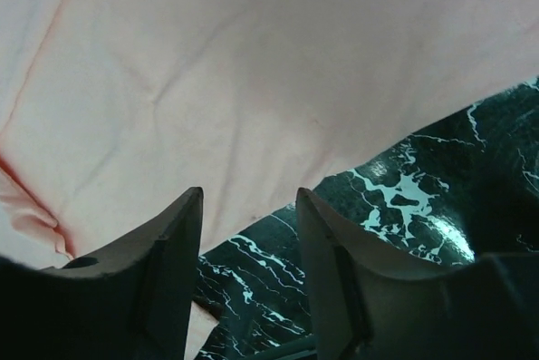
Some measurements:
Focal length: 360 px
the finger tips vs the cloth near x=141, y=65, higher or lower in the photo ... lower
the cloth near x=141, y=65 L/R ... left
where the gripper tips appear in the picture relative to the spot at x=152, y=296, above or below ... above
